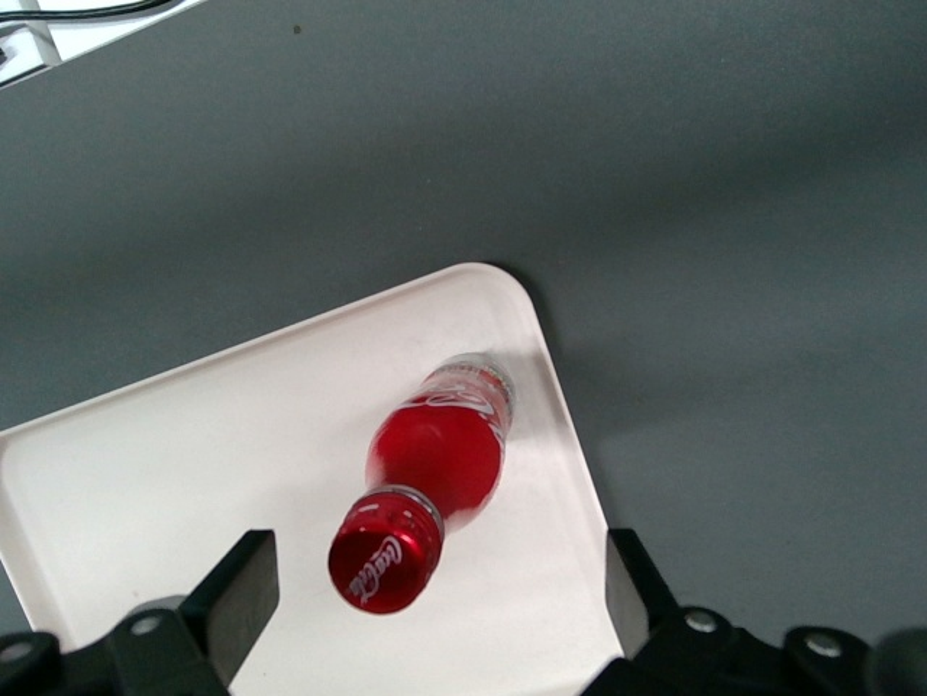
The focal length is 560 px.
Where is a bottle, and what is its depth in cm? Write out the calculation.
Location: (436, 453)
Edges: (370, 444), (470, 518)
Span in pixels = √((470 - 370)² + (518 - 444)²) = 124 px
Real span ≈ 4.3 cm
Depth = focal length · real span / span in pixels = 560 · 4.3 / 124 = 19.4 cm
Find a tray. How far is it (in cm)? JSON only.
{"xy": [131, 486], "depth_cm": 33.8}
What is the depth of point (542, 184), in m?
0.292
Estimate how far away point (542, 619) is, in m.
0.324
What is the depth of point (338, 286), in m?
0.309
